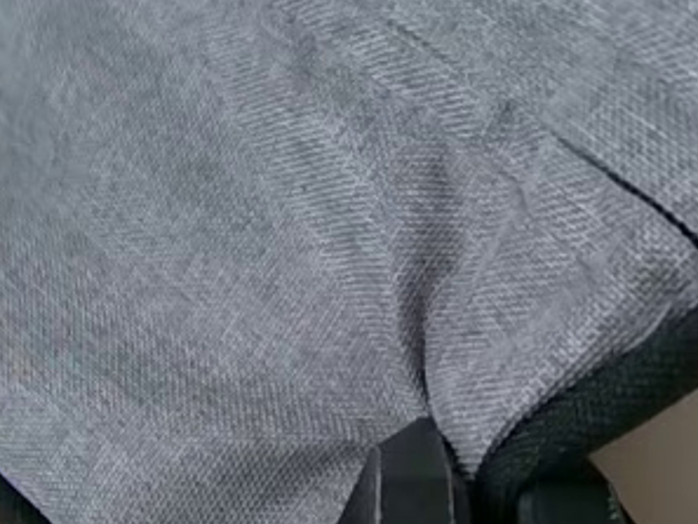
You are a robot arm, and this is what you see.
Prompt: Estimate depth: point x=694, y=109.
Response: 0.077 m

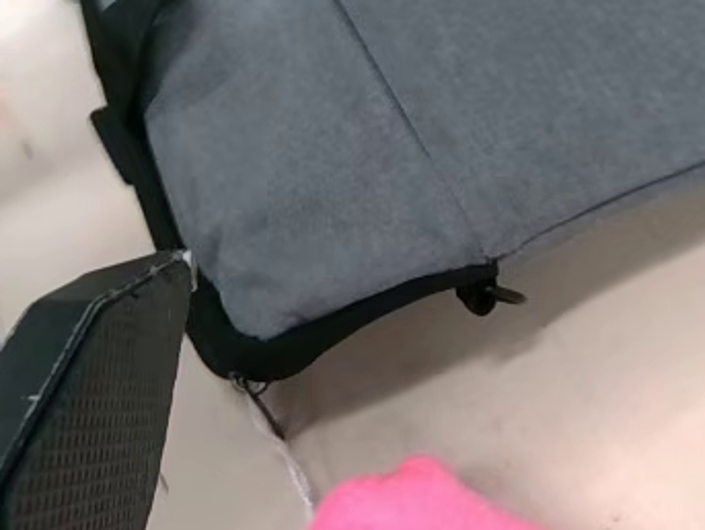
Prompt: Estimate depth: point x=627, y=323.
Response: 0.217 m

